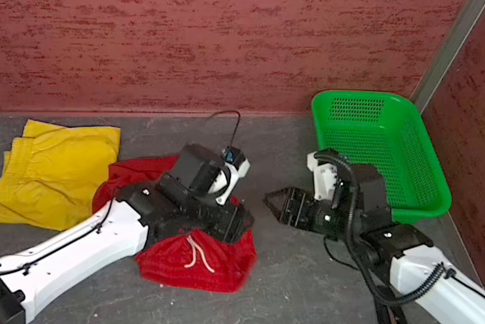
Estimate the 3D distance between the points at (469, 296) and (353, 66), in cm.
76.0
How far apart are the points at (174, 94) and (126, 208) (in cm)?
68.3
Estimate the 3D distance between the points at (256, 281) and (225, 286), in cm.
7.4
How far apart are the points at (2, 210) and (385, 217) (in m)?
0.795
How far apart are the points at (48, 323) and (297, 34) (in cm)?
84.7
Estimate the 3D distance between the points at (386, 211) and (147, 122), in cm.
71.5
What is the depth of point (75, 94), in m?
1.222
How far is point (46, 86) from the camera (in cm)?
119.9
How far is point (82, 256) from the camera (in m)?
0.505
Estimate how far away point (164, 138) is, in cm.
117.3
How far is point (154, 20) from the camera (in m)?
1.036
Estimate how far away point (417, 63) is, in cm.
114.1
